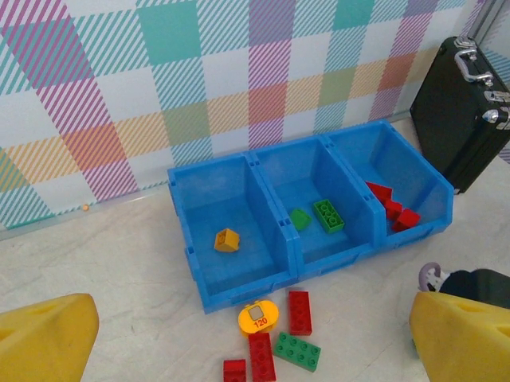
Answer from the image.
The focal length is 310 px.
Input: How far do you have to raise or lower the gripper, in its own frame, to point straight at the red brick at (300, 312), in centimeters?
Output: You'd move 31.1 cm down.
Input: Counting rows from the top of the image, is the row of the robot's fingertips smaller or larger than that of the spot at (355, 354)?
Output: The row number is smaller for the robot's fingertips.
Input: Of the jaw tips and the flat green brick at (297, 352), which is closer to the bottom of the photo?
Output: The flat green brick at (297, 352) is nearer the bottom of the photo than the jaw tips.
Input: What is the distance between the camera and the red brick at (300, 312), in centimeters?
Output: Depth: 48.7 cm.
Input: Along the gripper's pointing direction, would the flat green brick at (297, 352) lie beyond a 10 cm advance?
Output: yes
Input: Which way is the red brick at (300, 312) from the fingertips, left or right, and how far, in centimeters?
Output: 7.7 cm right.
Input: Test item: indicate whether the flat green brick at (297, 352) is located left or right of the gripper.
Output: For the flat green brick at (297, 352), it's right.
